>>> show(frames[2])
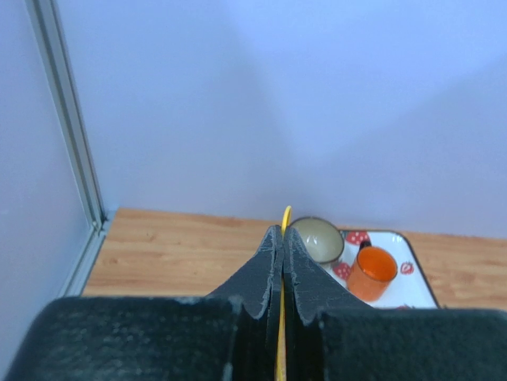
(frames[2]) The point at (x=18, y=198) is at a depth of 55.3 centimetres.
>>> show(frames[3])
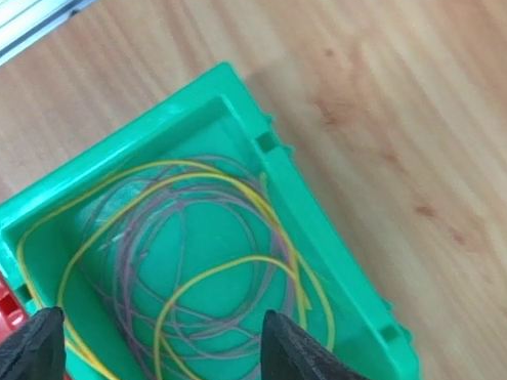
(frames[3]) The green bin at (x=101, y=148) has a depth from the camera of 25.5 centimetres.
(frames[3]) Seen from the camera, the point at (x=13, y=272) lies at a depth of 25.3 centimetres.
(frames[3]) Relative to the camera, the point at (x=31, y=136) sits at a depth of 33.3 centimetres.
